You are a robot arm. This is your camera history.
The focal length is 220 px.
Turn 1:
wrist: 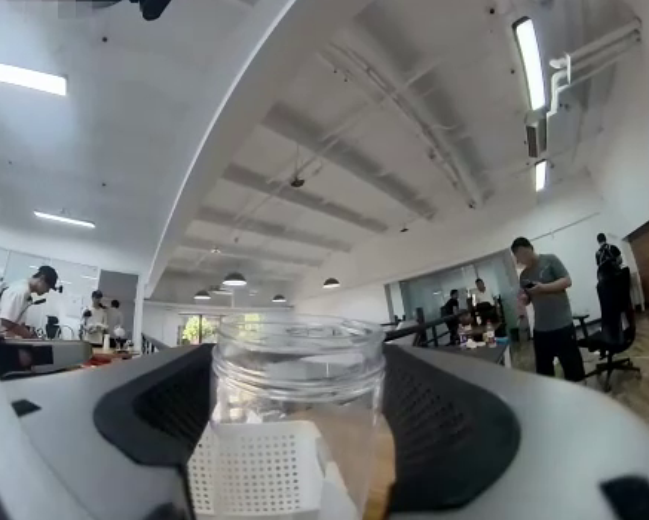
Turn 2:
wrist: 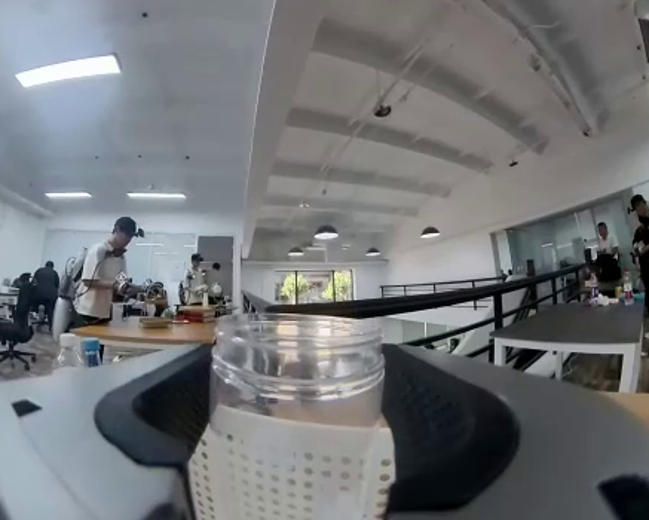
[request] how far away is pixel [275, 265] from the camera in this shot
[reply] Looking through the camera, pixel [275, 265] is about 24.4 ft away.
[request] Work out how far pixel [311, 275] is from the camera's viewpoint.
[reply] The estimated depth of pixel [311, 275] from the camera is 25.4 ft.
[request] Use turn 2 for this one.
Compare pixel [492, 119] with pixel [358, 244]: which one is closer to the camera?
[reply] Of pixel [492, 119] and pixel [358, 244], the camera is closer to pixel [492, 119].
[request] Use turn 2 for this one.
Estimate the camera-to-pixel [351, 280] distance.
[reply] Pixel [351, 280] is at a depth of 27.0 ft.
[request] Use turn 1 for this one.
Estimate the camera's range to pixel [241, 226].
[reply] Pixel [241, 226] lies at roughly 16.2 ft from the camera.
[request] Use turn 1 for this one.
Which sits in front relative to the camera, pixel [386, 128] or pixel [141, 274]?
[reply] Pixel [386, 128] and pixel [141, 274] differ in depth, and the closer of them is pixel [386, 128].
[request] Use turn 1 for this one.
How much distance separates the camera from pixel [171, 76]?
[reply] Pixel [171, 76] has a depth from the camera of 5.4 ft.
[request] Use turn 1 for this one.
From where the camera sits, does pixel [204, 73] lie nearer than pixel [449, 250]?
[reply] yes
